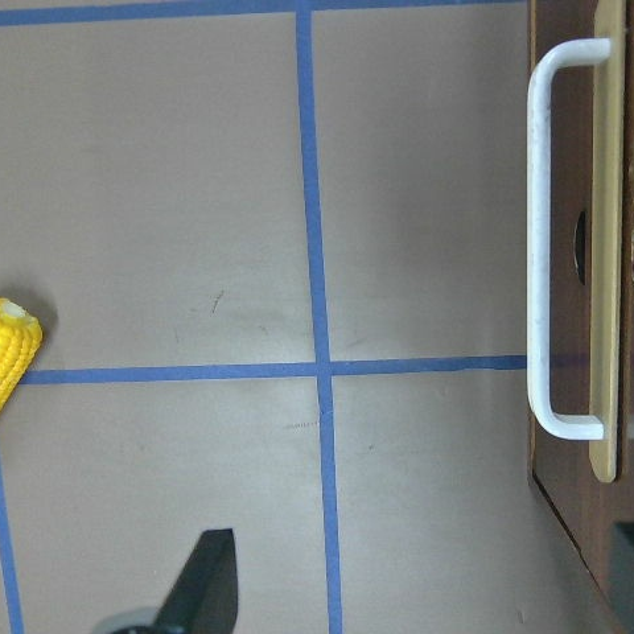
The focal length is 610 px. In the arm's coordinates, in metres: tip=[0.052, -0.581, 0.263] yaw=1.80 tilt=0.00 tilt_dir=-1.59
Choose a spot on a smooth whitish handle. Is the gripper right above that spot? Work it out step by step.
Smooth whitish handle: at (580, 52)
Going straight down, the gripper lands at: (393, 360)
Offset right in the picture: about 0.072 m
Offset up in the picture: about 0.151 m
Picture right, in the arm's axes = (cos(yaw), sin(yaw)) = (cos(1.80), sin(1.80)) = (-0.227, 0.974)
Picture up, in the arm's axes = (-sin(yaw), cos(yaw)) = (-0.974, -0.227)
Move = offset right * picture right + offset up * picture up = 0.072 * (-0.227, 0.974) + 0.151 * (-0.974, -0.227) = (-0.163, 0.036) m
Target = tip + move = (0.052, -0.581) + (-0.163, 0.036) = (-0.111, -0.545) m
Length of the move = sqrt((-0.163)^2 + 0.036^2) = 0.167 m
Lined up (within 0.02 m)? 0.167 >= 0.02, so no
